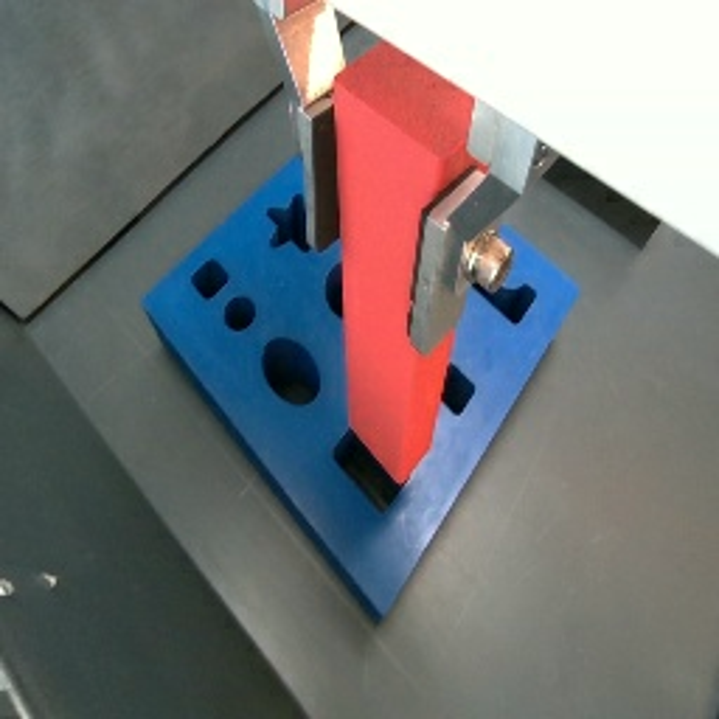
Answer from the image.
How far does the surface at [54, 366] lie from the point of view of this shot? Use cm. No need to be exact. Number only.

35

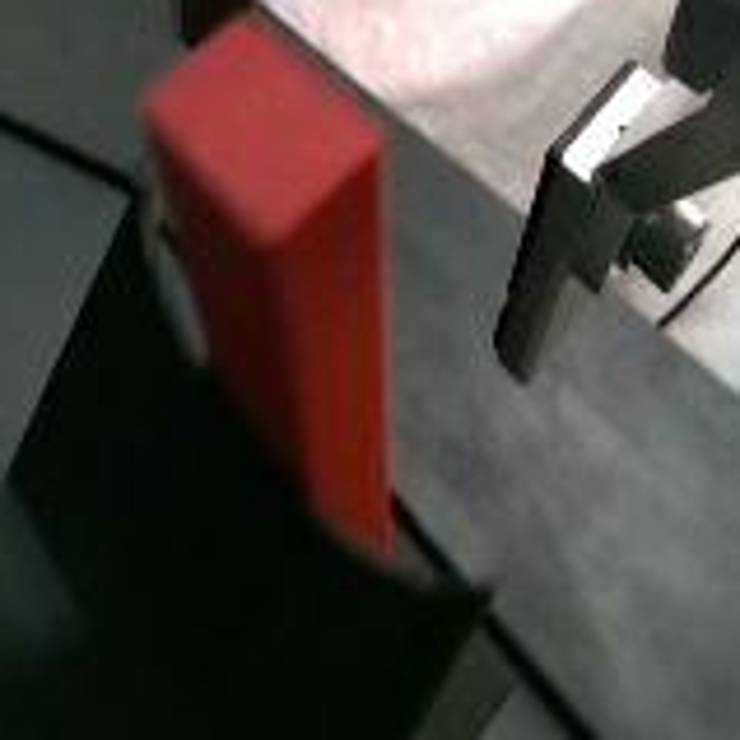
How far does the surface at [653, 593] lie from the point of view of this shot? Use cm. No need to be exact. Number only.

38

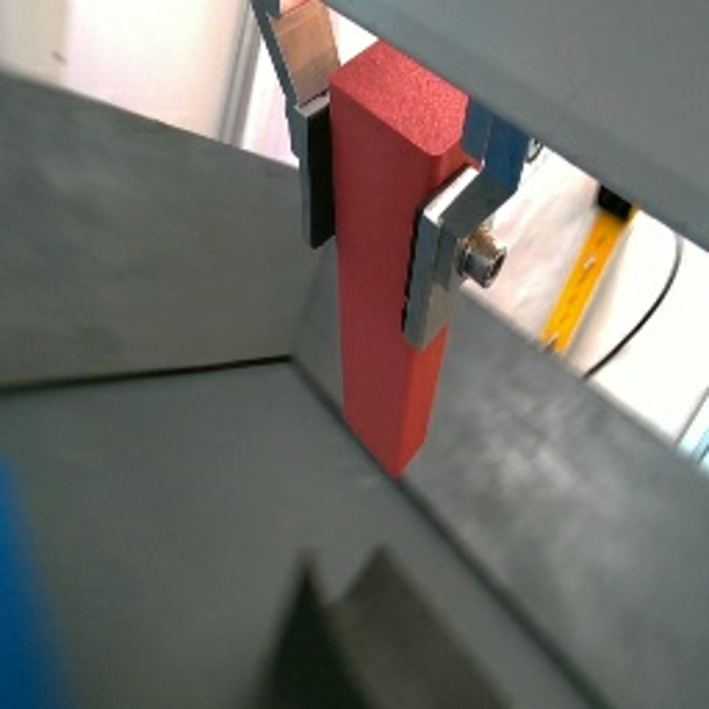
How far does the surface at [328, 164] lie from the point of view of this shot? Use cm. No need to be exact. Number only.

14

